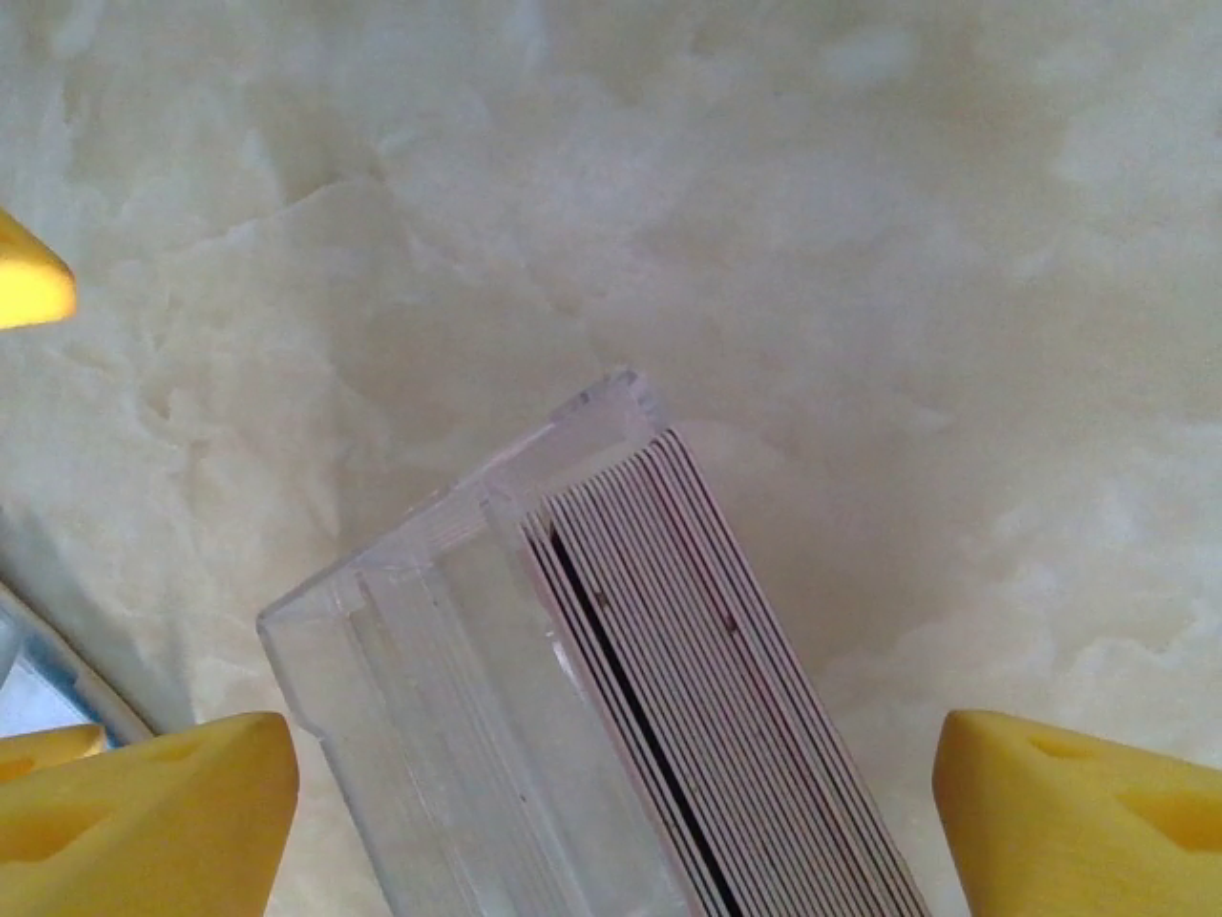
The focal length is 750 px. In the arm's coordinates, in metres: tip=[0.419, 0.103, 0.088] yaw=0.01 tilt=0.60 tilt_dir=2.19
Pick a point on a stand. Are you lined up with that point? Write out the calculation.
Stand: pixel (440, 707)
Going straight down, the gripper lands at: (738, 637)
Offset right in the image ≈ -0.076 m
Offset up in the image ≈ -0.023 m
Image right, in the arm's axes = (cos(yaw), sin(yaw)) = (cos(0.01), sin(0.01)) = (1.000, 0.010)
Image up, in the arm's axes = (-sin(yaw), cos(yaw)) = (-0.010, 1.000)
Move = offset right × image right + offset up × image up = -0.076 × (1.000, 0.010) + (-0.023) × (-0.010, 1.000) = (-0.076, -0.024) m
Goal = tip + move = (0.419, 0.103) + (-0.076, -0.024) = (0.343, 0.079) m
Length of the move = √((-0.076)² + (-0.024)²) = 0.080 m
Lined up (within 0.02 m)? 0.080 ≥ 0.02, so no
